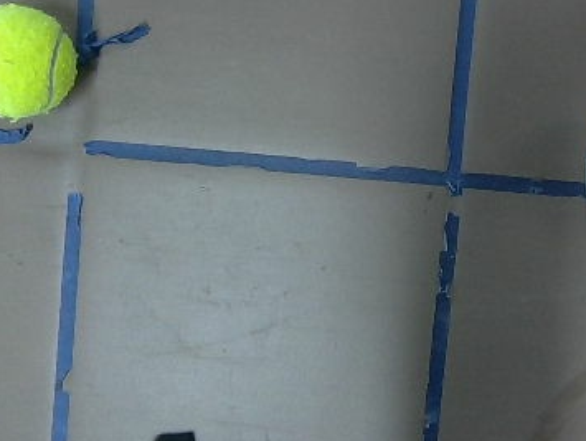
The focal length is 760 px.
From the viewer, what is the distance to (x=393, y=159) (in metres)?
0.480

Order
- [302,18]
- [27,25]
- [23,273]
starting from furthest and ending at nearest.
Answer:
1. [23,273]
2. [302,18]
3. [27,25]

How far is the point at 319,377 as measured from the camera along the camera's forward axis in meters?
0.504

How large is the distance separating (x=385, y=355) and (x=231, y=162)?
0.159 m

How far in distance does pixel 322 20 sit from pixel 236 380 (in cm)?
23.8

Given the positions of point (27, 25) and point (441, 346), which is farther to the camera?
point (441, 346)

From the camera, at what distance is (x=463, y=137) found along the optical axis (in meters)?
0.474

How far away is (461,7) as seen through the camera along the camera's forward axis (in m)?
0.463

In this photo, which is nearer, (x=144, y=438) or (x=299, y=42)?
(x=299, y=42)

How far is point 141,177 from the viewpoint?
1.634 feet

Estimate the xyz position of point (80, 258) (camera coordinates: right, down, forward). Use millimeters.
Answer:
(-136, 24, 509)

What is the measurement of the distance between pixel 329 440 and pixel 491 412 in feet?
0.351

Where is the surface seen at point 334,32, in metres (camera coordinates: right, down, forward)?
(0.026, -0.118, 0.473)

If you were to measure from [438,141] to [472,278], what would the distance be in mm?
91

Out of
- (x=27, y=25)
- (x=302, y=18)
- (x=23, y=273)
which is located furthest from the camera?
(x=23, y=273)

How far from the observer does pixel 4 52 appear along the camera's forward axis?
0.436 m

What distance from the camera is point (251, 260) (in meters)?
0.498

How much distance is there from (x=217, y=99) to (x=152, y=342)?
0.162 meters

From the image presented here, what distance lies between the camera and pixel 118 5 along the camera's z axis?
48.5 cm

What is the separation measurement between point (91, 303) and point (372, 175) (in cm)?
19.9

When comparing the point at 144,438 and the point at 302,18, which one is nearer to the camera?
the point at 302,18

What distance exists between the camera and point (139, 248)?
1.655ft

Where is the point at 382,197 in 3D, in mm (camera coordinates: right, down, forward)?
(57, -15, 484)
